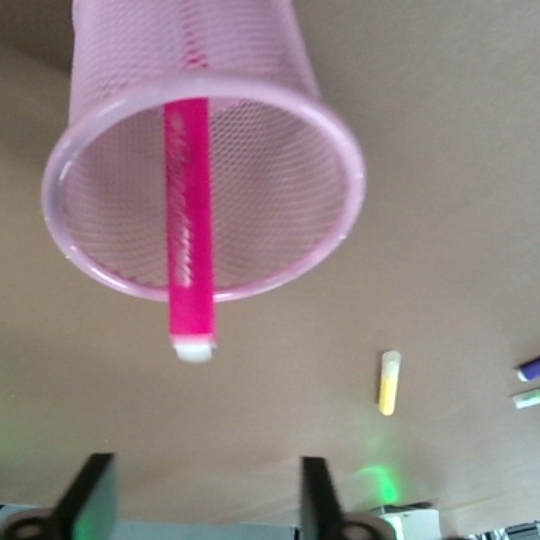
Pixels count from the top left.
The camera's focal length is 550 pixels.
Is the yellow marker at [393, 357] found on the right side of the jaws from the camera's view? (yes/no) yes
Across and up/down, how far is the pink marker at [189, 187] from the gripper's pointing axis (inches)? left: 0.2 inches; up: 3.8 inches
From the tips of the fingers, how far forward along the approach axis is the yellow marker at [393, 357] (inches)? 12.2 inches
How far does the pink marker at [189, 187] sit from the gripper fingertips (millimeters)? 96 millimeters
